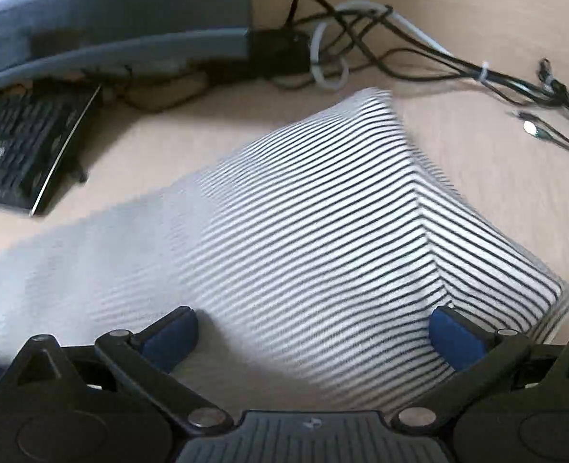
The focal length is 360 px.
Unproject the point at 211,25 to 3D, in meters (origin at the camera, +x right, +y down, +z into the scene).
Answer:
(-0.045, -0.121, 0.183)

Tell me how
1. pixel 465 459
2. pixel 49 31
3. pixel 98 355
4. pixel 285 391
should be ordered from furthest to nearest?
pixel 49 31 > pixel 285 391 > pixel 98 355 > pixel 465 459

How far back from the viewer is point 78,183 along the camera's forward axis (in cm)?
27.4

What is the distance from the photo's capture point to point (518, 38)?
0.281 metres

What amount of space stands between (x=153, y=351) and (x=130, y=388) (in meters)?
0.032

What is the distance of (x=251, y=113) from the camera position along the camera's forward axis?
31.2 cm

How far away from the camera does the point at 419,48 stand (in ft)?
1.052

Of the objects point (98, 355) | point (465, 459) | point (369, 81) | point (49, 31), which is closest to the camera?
point (465, 459)

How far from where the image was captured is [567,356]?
0.062m

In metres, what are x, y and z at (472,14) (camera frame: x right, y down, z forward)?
(0.193, -0.231, 0.286)

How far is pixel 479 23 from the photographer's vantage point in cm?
29.0

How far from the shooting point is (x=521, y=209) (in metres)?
0.205

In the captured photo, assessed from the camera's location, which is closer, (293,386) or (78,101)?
(293,386)

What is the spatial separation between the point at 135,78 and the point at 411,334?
1.280ft

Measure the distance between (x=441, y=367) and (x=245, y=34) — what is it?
0.191 m

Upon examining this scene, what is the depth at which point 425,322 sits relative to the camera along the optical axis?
0.391ft

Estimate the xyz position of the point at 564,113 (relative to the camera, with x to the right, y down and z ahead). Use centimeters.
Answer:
(29.9, -12.8, 28.0)

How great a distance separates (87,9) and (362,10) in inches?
9.31

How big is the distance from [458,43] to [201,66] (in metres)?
0.293

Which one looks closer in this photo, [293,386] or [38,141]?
[293,386]

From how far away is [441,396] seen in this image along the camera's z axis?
60mm

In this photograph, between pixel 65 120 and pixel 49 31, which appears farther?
pixel 65 120

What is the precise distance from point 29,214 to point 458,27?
1.484ft
